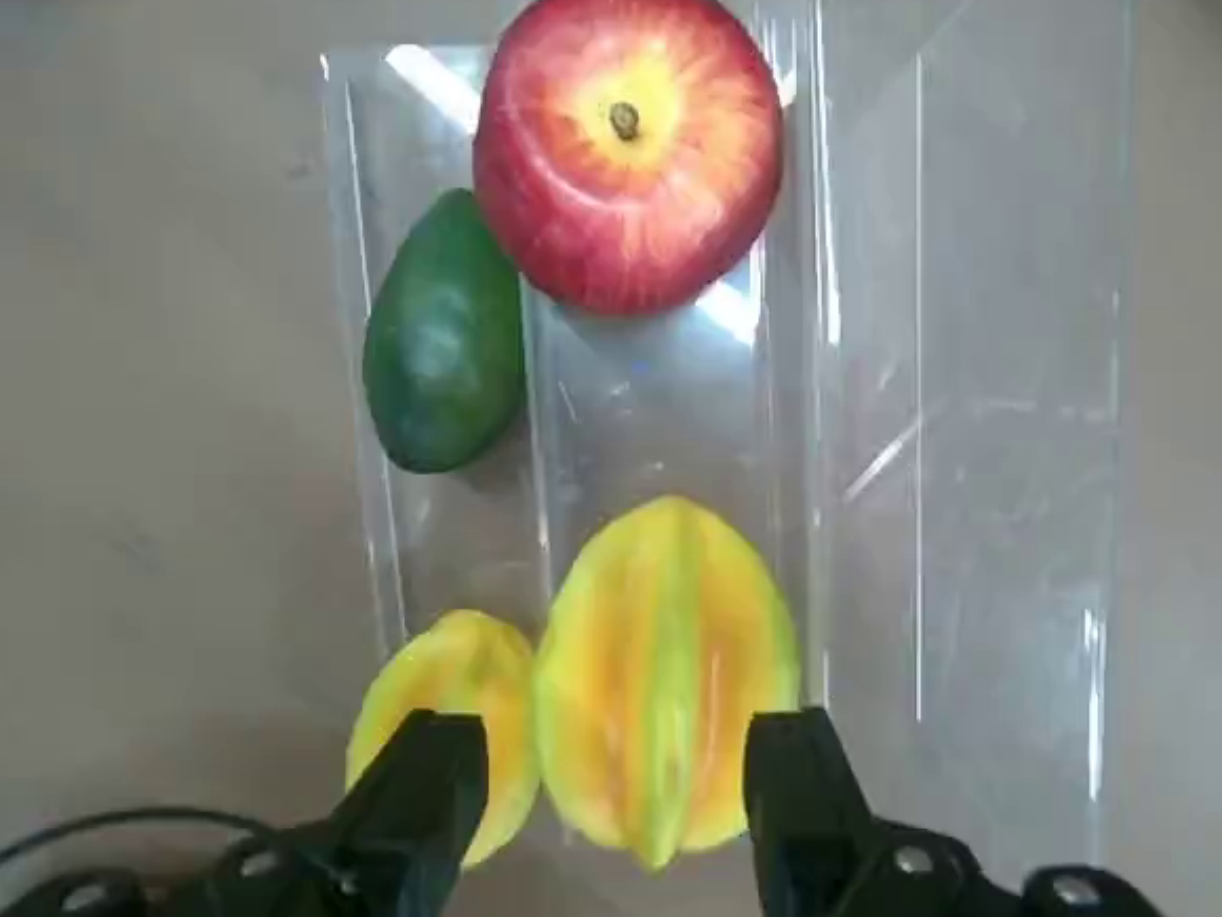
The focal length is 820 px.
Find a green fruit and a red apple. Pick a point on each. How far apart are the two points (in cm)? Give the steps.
Green fruit: pixel (439, 357), depth ≈ 26.4 cm
Red apple: pixel (628, 140), depth ≈ 18.2 cm
Difference in the image plane ≈ 7.5 cm
Depth difference = 26.4 - 18.2 = 8.2 cm
Total distance = sqrt(difference in the image plane^2 + depth difference^2) = sqrt(7.5^2 + 8.2^2) = 11.1 cm
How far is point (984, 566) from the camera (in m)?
0.362
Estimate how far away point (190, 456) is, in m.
0.356
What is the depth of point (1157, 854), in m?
0.385
